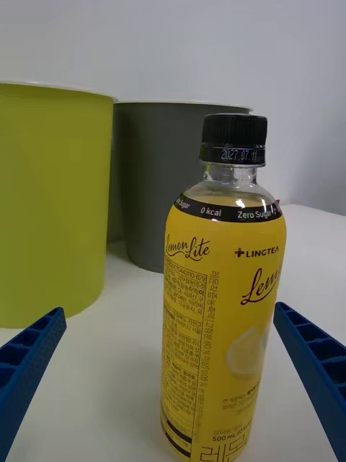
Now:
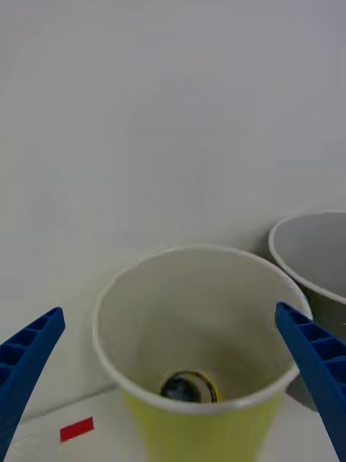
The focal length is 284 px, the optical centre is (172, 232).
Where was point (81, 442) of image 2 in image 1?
out of view
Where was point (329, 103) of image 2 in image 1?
[155, 12]
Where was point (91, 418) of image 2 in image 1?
out of view
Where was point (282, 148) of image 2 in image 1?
[118, 36]
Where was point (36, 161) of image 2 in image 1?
out of view
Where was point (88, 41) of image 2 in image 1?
out of view
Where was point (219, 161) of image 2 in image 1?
[56, 23]
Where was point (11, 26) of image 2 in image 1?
out of view
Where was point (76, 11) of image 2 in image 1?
out of view
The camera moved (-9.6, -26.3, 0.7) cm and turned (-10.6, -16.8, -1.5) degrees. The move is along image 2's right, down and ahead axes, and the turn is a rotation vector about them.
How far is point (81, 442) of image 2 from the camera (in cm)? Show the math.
Same point in image 1: out of view, so can't triangulate
Depth ≈ 38.0 cm
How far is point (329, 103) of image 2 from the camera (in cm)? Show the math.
Same point in image 1: (155, 12)
Lens distortion: small
Corrected for the turn = (155, 12) rotated by (10.6, 16.8, 1.5) degrees = (253, -97)
Parallax in y = -97 - 103 = -200 px
Pixels from centre = -97 - 232 = -329 px
Depth = (focal length * move down - pixels from centre * move ahead) / parallax = (284 * (-26.3) - (-329) * 0.7) / (-200) = (-7469.2 - (-230.3)) / (-200) = -7238.9 / (-200) = 36.2 cm
